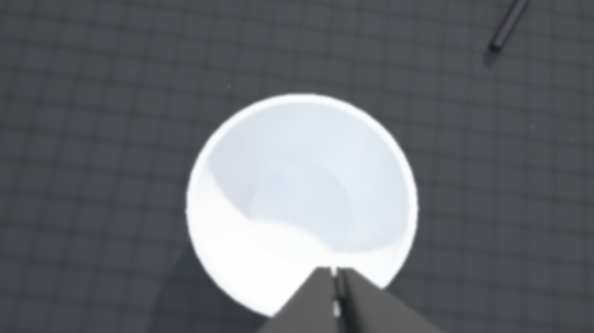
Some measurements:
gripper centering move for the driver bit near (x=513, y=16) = 4.6 inches right, 3.1 inches up
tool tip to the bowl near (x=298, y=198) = 3.7 inches
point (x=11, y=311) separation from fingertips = 6.9 inches
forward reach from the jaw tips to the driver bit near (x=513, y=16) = 6.0 inches
